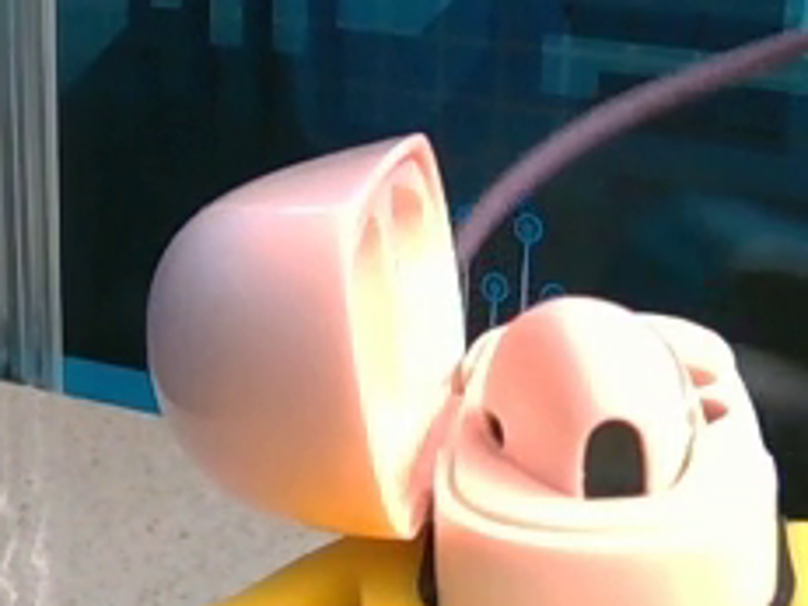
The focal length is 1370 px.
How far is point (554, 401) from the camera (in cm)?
7.8
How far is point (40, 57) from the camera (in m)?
0.856
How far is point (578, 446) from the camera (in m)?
0.075
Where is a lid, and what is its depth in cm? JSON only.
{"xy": [306, 310], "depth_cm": 7.6}
